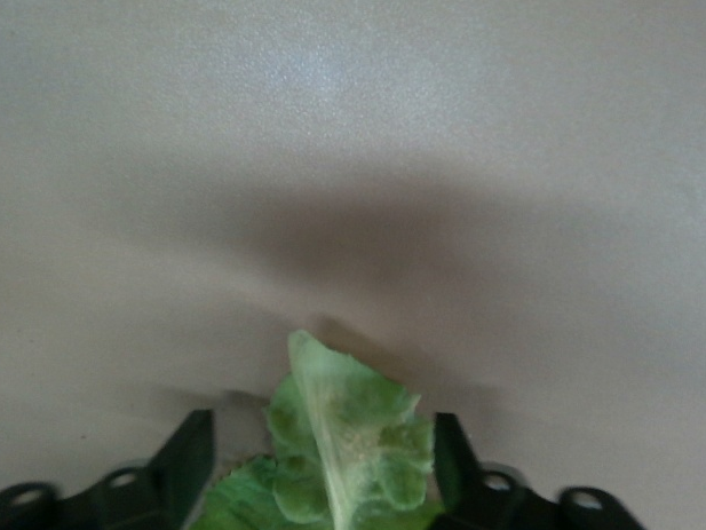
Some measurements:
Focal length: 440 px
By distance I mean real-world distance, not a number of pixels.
Any idea how far pixel (229, 331) is from pixel (20, 73)?
Answer:
Measured in 3D, the distance from pixel (229, 331) to pixel (20, 73) is 0.107m.
what is distance of pixel (348, 108) to the camera
Answer:
In this image, the depth of pixel (348, 108) is roughly 0.140m.
Based on this photo, what's the distance between pixel (304, 195) and pixel (348, 108)?
Answer:
The direct distance between pixel (304, 195) and pixel (348, 108) works out to 0.031m.
the depth at pixel (229, 331)?
Answer:
Pixel (229, 331) lies at roughly 0.160m from the camera.
Distance of pixel (431, 326) from the lens?
Answer:
The camera sees pixel (431, 326) at a depth of 0.156m.
